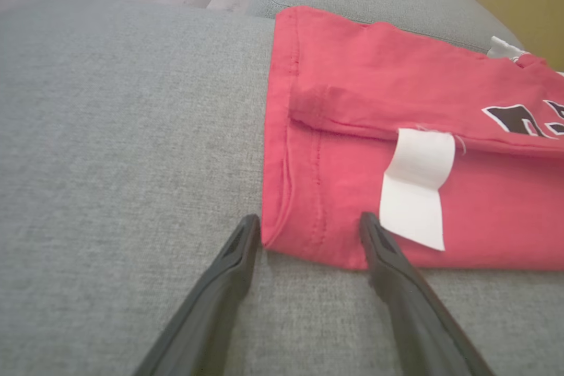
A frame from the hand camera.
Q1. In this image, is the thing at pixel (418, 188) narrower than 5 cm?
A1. yes

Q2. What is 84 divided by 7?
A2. 84 divided by 7 is 12.

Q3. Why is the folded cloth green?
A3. It isn't green; it's red.

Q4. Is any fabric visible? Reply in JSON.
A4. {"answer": "yes"}

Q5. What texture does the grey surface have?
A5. It has a fine, woven, fabric-like texture.

